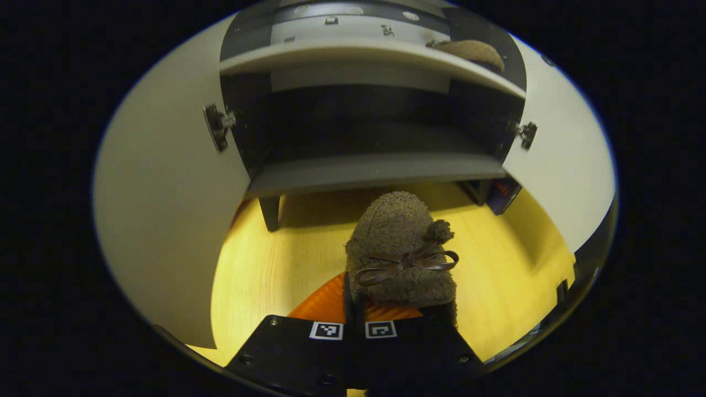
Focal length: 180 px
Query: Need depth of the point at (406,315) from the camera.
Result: 75 millimeters
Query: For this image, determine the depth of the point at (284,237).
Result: 286 millimeters
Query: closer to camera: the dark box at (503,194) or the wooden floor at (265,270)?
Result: The wooden floor
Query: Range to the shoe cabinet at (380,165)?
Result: 239 millimeters
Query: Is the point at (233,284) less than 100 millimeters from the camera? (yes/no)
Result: No
